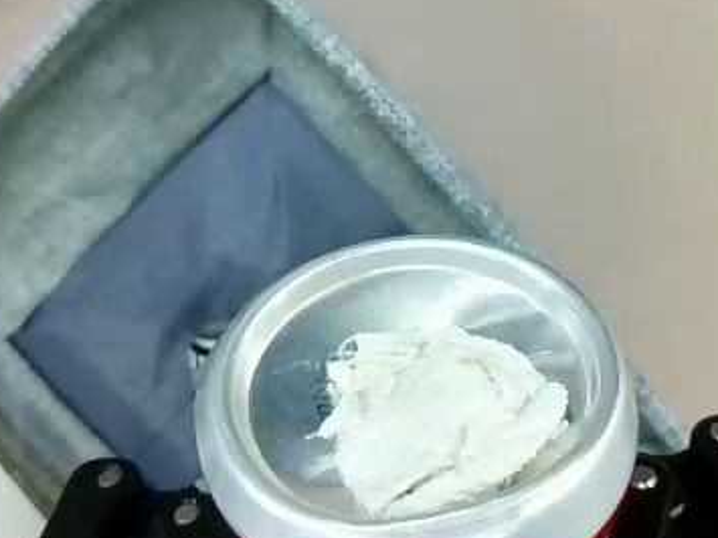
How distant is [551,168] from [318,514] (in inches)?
9.74

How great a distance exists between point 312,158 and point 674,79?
0.544 ft

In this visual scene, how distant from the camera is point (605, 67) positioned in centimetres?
30.3

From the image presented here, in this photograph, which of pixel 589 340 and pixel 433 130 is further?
pixel 433 130

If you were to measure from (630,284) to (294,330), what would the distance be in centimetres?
24.4

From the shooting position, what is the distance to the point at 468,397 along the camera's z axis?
0.323 feet

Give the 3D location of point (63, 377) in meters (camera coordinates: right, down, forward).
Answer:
(-0.132, 0.049, 0.310)

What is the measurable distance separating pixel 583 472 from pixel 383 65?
24.1 cm

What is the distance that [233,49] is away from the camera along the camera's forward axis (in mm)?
271

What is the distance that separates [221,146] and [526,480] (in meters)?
0.232

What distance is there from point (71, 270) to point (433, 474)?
0.249 meters

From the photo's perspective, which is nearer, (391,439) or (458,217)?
(391,439)

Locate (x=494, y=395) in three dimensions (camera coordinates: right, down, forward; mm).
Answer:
(18, 17, 98)

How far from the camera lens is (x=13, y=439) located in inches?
11.64

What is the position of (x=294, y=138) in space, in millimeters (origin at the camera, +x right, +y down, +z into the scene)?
(-27, -53, 296)

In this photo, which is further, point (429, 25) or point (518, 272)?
point (429, 25)

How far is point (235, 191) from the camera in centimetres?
30.0

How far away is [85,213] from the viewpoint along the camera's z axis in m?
0.290

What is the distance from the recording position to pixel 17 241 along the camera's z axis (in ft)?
0.932

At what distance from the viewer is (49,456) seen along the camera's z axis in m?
0.306

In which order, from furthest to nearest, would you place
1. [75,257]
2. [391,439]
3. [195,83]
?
[75,257] > [195,83] > [391,439]

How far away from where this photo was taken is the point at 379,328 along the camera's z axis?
0.371ft

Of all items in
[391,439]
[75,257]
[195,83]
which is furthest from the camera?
[75,257]
